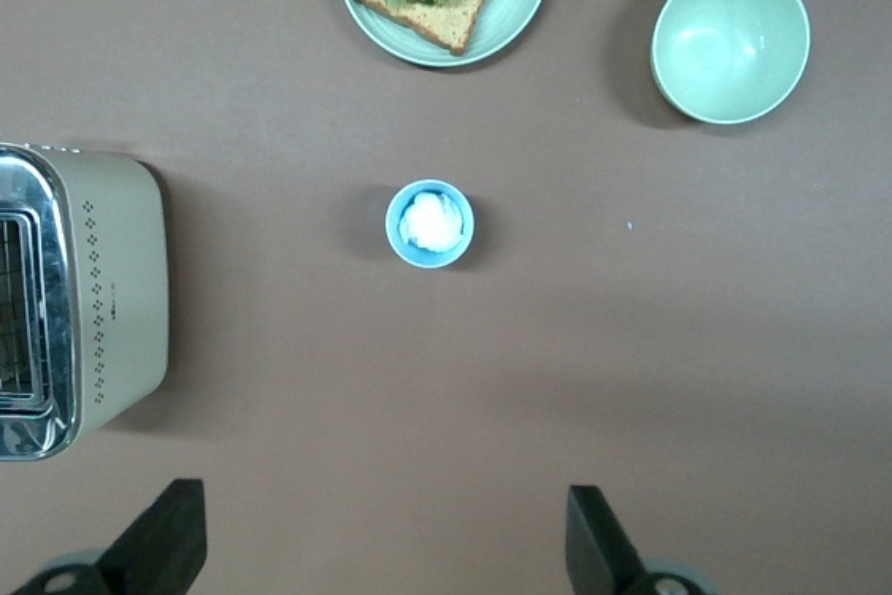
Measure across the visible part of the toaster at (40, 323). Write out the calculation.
Real size: about 25.3 cm
Edge pixels: (40, 145), (40, 457)
Size in the image = 457 - 145 = 312 px
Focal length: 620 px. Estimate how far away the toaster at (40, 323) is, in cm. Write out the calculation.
Distance from the camera = focal length * real size / size in the image = 620 * 25.3 / 312 = 50.3 cm
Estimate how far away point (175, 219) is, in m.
0.63
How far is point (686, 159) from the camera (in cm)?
59.9
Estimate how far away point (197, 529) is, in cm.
14.7
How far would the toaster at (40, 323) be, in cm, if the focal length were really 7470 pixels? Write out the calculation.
Distance from the camera = focal length * real size / size in the image = 7470 * 25.3 / 312 = 605.7 cm
